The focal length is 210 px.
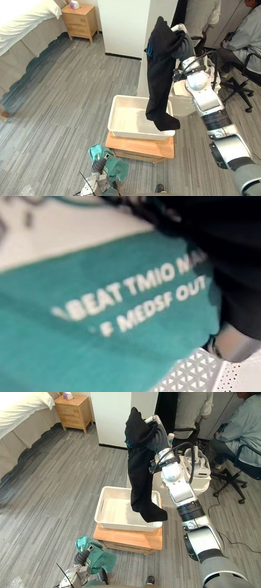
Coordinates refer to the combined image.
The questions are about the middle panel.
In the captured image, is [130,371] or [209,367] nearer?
[130,371]

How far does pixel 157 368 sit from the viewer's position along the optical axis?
66 millimetres

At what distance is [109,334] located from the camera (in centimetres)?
5.5

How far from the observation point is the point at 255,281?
0.169 ft

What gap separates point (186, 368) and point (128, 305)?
0.210 meters

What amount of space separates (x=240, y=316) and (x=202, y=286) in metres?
0.016

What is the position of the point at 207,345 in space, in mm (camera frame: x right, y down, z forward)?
(33, 22, 86)

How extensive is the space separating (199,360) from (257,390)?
0.221 m

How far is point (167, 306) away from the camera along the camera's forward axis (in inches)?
2.39

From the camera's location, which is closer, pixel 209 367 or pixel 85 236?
pixel 85 236

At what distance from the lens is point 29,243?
49 mm

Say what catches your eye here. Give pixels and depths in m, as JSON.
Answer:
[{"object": "teal cloth", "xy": [79, 349], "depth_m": 0.054}]

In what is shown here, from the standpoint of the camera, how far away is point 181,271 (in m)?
0.060

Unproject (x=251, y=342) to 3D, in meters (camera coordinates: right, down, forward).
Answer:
(0.044, 0.017, 0.068)

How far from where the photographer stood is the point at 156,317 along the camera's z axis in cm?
6.0

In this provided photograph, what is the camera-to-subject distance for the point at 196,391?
0.705 ft

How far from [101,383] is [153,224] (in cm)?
4.7

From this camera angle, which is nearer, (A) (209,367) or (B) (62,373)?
(B) (62,373)
